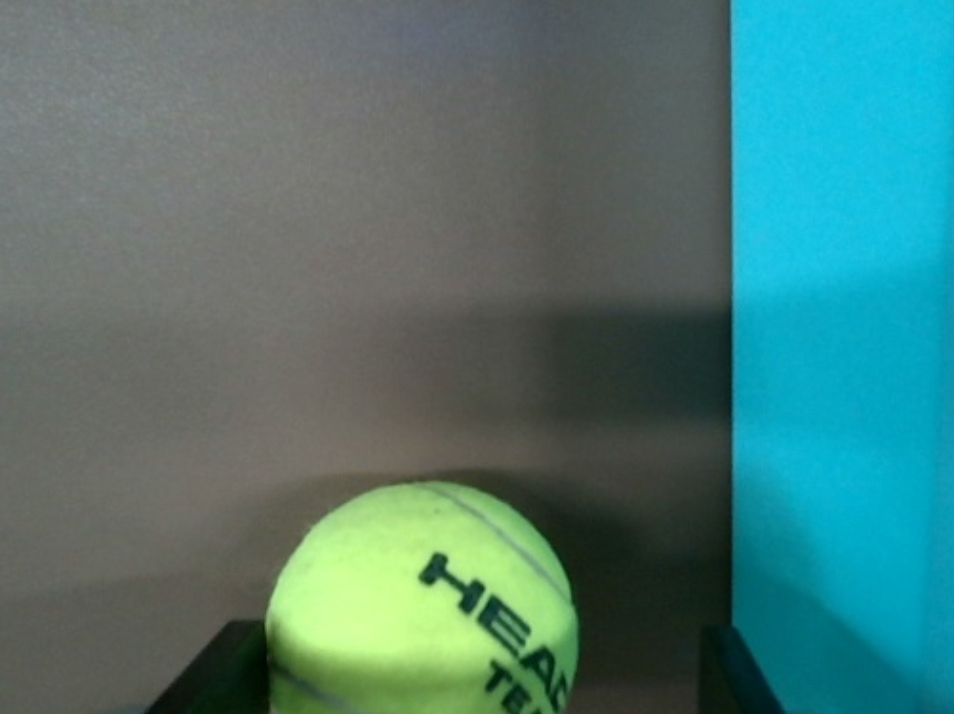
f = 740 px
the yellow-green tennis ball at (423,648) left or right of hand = left
